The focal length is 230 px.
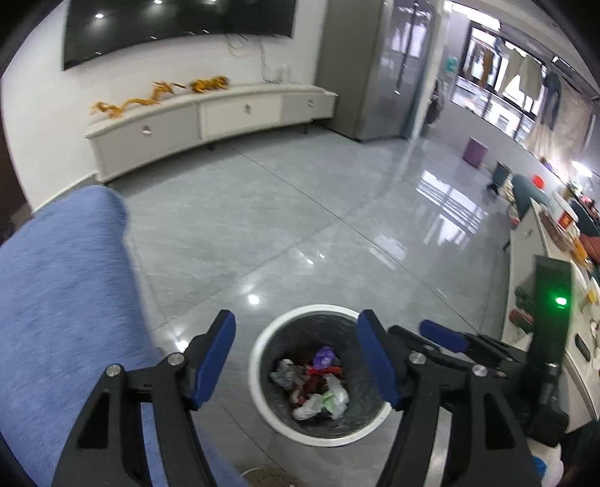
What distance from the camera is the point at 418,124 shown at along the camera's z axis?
2.15 m

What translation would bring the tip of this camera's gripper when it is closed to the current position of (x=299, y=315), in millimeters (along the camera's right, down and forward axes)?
(5, 75, 261)

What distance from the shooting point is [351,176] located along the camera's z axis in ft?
4.35

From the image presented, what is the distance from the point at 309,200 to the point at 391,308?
62.3cm

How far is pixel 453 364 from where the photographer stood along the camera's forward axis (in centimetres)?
9.6

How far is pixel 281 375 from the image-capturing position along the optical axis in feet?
1.41

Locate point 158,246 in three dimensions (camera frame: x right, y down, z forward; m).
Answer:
(-0.533, -0.023, 0.779)

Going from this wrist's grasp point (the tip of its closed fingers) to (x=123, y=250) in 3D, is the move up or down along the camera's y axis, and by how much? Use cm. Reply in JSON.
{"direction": "up", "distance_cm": 3.7}

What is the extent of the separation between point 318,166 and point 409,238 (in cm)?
70.8

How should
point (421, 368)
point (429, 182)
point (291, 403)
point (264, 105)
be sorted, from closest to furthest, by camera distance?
1. point (421, 368)
2. point (291, 403)
3. point (264, 105)
4. point (429, 182)

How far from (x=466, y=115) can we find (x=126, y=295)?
166.92 inches

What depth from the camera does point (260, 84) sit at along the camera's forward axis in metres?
1.33

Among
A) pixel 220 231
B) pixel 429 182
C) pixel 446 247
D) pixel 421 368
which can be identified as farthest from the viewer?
pixel 429 182

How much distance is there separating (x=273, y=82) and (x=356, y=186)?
44.08 inches

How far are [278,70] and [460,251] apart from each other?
180.0 centimetres

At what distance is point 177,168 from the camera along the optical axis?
3.862 ft

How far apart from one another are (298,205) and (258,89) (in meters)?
0.86

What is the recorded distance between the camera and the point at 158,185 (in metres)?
1.04

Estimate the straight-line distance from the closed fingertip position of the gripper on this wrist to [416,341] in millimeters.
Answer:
106

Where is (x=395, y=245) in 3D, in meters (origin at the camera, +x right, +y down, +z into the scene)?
(0.435, -0.029, 0.947)

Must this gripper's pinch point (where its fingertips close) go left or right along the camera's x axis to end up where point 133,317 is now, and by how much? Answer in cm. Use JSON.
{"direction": "left", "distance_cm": 13.8}

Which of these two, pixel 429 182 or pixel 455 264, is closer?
pixel 455 264

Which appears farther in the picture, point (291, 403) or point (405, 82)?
point (405, 82)

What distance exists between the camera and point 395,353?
0.08 metres

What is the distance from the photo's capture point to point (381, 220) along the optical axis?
105.7 cm

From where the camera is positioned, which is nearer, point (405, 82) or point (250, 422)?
point (250, 422)

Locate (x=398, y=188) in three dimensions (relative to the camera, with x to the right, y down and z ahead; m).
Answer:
(0.653, -0.410, 1.326)
